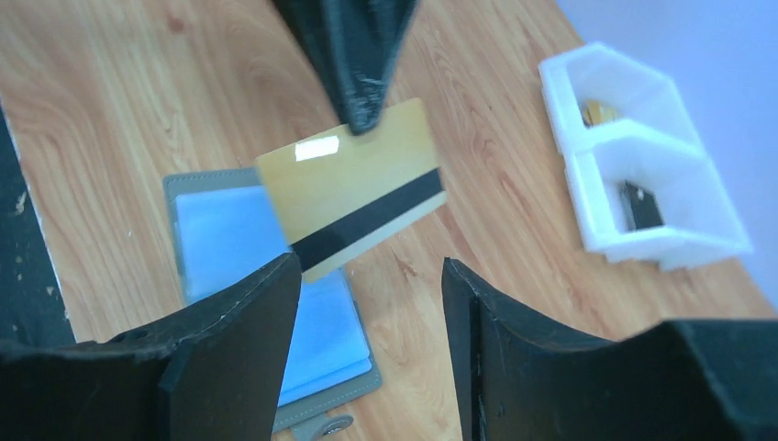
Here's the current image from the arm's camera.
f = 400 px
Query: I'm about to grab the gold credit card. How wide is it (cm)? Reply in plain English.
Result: I'd say 5.2 cm.
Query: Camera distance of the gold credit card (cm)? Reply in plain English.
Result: Looks like 16.2 cm.
